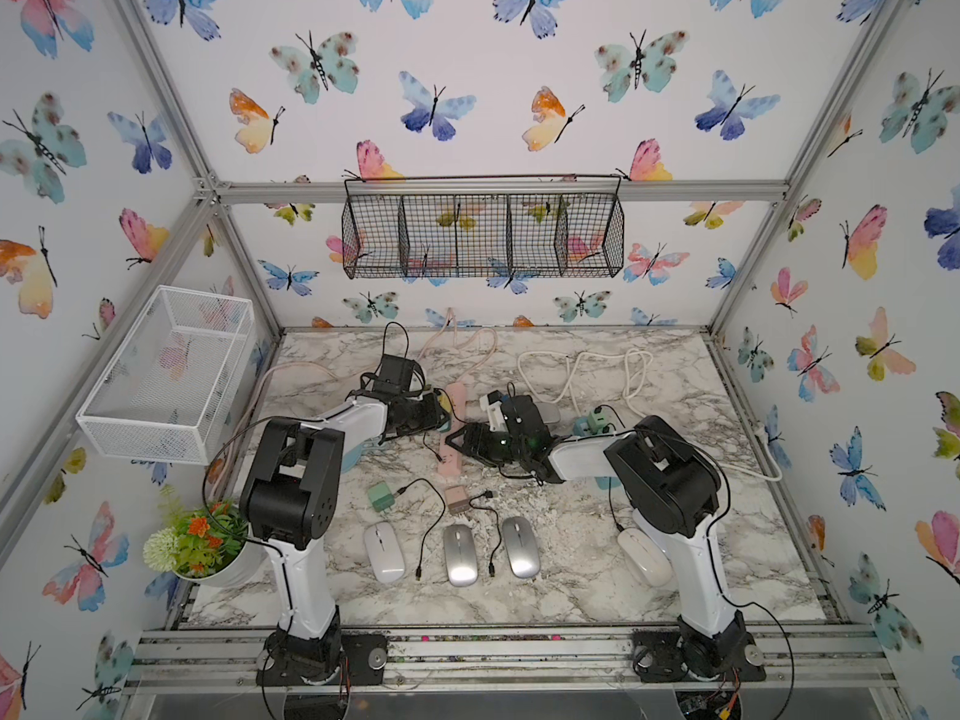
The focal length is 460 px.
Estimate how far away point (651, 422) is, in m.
0.612
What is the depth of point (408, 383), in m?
0.841
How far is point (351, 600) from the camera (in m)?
0.819
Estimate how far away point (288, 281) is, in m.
1.161
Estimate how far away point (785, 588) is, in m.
0.830
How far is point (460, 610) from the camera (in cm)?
80.5
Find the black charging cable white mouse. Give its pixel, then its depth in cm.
(419, 571), 84.5 cm
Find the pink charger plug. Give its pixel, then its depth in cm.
(457, 498), 91.2 cm
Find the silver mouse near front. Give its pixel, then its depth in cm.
(460, 548), 84.9 cm
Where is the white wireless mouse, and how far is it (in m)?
(384, 551), 0.846 m
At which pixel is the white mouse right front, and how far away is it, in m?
(644, 556), 0.844 m
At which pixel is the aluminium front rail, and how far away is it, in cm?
(805, 660), 76.2 cm
